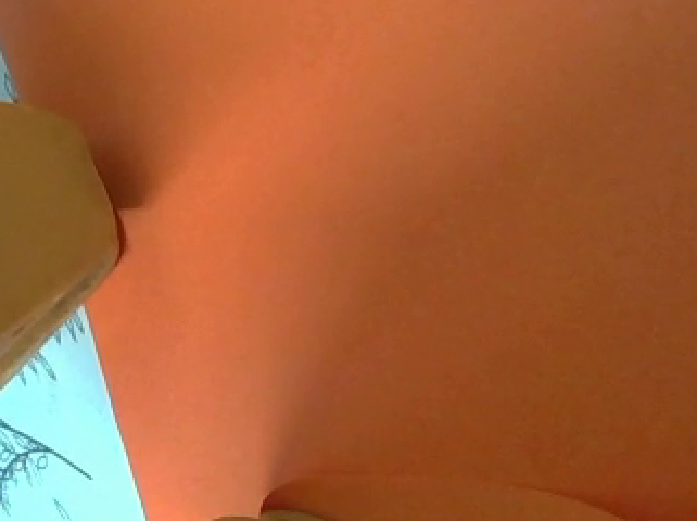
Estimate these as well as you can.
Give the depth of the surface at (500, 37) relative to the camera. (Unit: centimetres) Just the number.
6.1
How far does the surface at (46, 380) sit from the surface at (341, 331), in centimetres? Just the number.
6.0
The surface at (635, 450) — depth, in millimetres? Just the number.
63
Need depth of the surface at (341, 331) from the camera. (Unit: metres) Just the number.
0.079
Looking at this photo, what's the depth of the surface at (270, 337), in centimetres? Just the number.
8.5
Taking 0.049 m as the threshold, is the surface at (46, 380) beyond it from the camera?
Yes.
